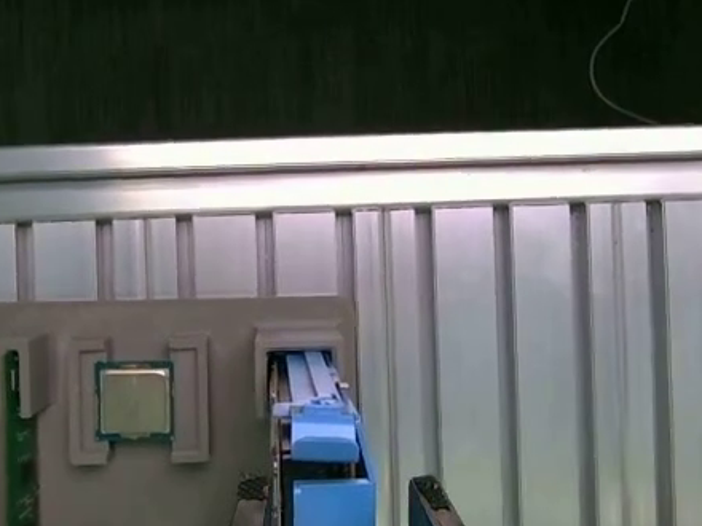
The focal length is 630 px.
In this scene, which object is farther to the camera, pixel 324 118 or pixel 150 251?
pixel 324 118

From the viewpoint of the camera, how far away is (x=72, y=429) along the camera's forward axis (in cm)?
28.8

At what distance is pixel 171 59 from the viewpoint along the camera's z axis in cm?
106.7

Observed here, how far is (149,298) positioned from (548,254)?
20.0 cm

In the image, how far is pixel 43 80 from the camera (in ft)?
3.425

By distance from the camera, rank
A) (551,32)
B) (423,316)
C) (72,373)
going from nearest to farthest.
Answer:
(72,373)
(423,316)
(551,32)

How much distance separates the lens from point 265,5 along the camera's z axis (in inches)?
42.64

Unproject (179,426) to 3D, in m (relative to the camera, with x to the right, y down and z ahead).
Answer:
(-0.080, 0.076, 0.293)

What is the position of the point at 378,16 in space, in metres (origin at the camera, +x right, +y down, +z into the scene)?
(0.049, -0.439, 1.108)

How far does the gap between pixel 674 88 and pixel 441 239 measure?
106.7cm

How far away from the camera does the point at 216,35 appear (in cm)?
107.5

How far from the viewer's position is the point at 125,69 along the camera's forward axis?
1.059m

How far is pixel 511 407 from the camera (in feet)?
1.078

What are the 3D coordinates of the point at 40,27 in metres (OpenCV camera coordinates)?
(-0.542, -0.411, 1.040)

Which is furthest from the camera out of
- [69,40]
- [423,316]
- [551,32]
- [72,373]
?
[551,32]

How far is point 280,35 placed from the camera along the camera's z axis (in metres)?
1.088

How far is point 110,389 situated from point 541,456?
0.705 ft

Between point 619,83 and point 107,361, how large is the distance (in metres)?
1.129

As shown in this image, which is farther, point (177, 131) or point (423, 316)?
point (177, 131)

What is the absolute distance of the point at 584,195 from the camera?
1.074 ft

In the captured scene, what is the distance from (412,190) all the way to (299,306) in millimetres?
81

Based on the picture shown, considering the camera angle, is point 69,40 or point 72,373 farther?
point 69,40

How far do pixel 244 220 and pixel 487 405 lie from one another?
0.501ft
